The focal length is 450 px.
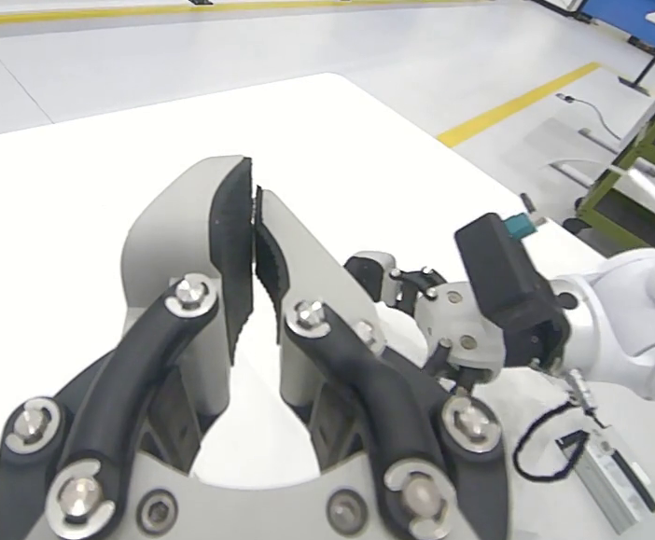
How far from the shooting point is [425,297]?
1.233 ft

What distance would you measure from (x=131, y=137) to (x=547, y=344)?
0.48 meters

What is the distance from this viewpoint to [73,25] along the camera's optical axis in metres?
1.70

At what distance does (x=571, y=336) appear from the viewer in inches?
13.55

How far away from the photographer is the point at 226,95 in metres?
0.65

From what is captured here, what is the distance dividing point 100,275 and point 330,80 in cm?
59.3

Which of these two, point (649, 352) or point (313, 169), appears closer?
point (649, 352)

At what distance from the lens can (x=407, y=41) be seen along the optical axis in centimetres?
301.0

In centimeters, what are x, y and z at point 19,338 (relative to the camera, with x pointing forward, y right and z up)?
(32.9, -24.0, -5.6)

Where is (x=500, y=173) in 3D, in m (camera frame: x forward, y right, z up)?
(2.252, 0.850, 0.477)

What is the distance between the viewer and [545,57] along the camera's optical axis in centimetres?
397.0

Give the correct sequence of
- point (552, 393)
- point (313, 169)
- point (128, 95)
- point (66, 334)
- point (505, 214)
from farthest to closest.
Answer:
1. point (128, 95)
2. point (505, 214)
3. point (313, 169)
4. point (552, 393)
5. point (66, 334)

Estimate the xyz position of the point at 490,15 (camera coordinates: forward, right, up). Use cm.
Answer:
(433.8, 166.6, 254.8)

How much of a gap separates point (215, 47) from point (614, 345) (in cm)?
216.5

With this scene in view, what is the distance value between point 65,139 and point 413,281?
416 mm

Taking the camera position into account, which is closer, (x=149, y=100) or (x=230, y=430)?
(x=230, y=430)

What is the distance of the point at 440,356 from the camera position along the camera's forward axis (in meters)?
0.35

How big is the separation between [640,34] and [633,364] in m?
6.95

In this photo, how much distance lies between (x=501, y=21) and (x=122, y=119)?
4892 millimetres

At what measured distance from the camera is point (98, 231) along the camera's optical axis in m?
0.41

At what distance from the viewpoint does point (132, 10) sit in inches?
77.20

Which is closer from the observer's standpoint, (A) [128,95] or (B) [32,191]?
(B) [32,191]

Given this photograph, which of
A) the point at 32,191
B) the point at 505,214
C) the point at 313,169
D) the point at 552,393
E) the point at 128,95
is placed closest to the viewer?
the point at 32,191
